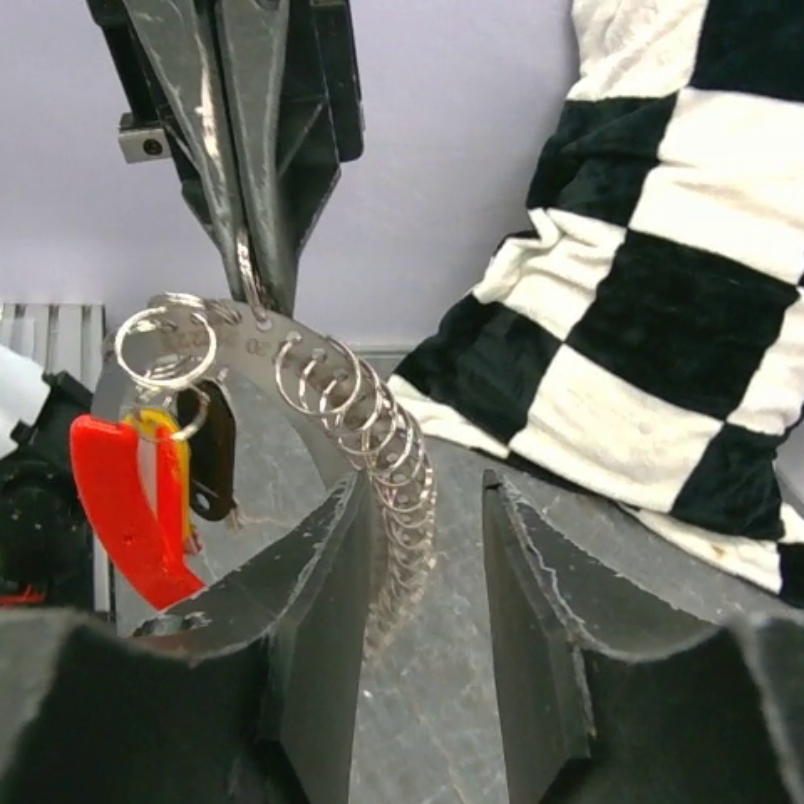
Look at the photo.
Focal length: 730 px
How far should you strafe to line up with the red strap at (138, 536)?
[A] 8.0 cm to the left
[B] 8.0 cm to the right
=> A
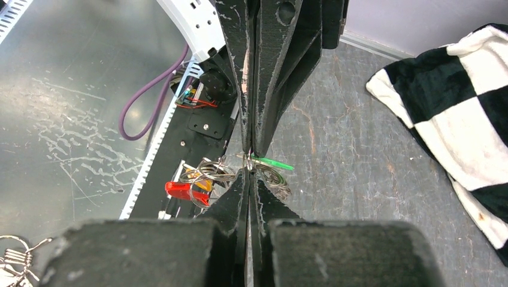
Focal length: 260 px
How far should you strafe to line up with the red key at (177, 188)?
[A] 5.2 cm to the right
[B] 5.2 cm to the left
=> B
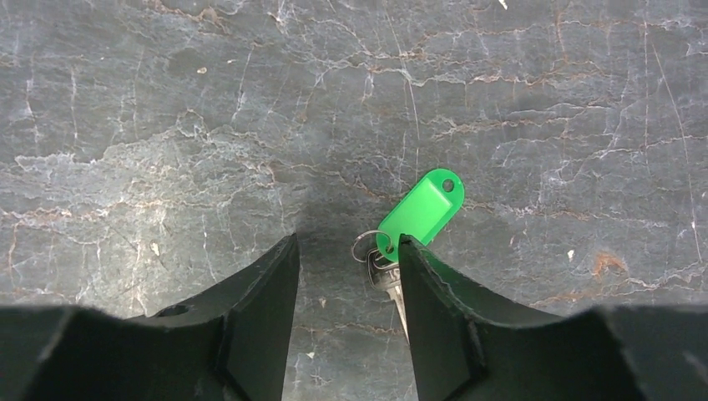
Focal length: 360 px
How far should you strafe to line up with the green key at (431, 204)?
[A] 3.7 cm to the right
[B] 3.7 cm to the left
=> A
